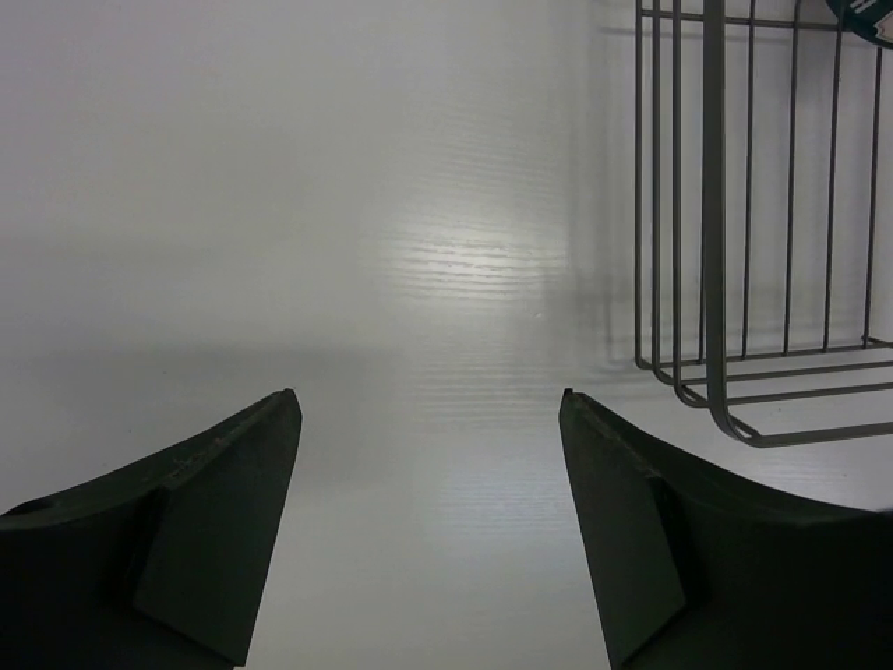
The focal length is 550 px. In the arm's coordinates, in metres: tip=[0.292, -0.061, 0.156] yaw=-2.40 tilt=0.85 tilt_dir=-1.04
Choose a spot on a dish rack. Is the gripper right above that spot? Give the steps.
Dish rack: pixel (715, 348)
Where the gripper would land: (374, 358)
Error right in the picture ≈ 0.124 m
Error up in the picture ≈ 0.010 m
Picture right, in the arm's axes = (cos(yaw), sin(yaw)) = (cos(-2.40), sin(-2.40)) = (-0.737, -0.675)
Picture up, in the arm's axes = (-sin(yaw), cos(yaw)) = (0.675, -0.737)
Move = error right * picture right + error up * picture up = 0.124 * (-0.737, -0.675) + 0.010 * (0.675, -0.737) = (-0.085, -0.091) m
New position = tip + move = (0.292, -0.061) + (-0.085, -0.091) = (0.207, -0.152) m
Length of the move = sqrt((-0.085)^2 + (-0.091)^2) = 0.125 m
Lined up (within 0.02 m)? 0.125 >= 0.02, so no
